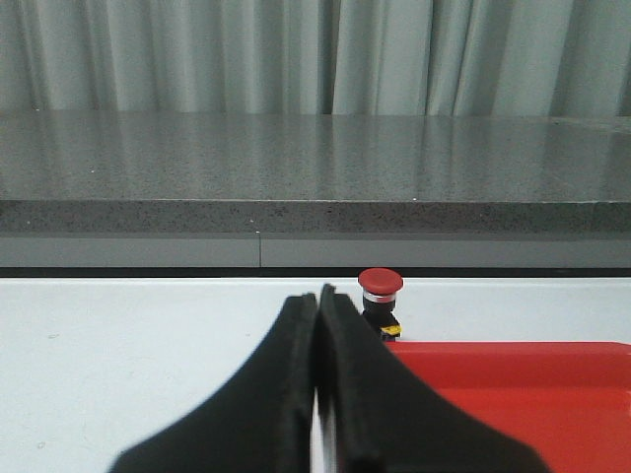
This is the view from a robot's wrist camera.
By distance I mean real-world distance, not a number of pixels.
1. What's the length of the vector from the point at (240, 272) to the point at (331, 39)?
about 71.5 centimeters
2. If I drew a straight line from the point at (304, 301) to the point at (78, 420), how long would it be?
about 32.8 centimeters
3. What's the depth of the point at (260, 348) in this frame?
about 9.3 centimeters
4. Which object has the greater depth, the point at (240, 272) or the point at (443, 379)?
the point at (240, 272)
5. Compared with the point at (129, 334), is the point at (78, 420) farther from the camera? Answer yes or no.
no
6. Can you measure the point at (129, 334) to the point at (260, 348)?
about 41.7 centimeters
7. How far into the scene is the point at (331, 39), counting from the camera?
about 110.9 centimeters
8. Work out how far the point at (304, 301) is from the camera's viewpoint.
about 11.8 centimeters
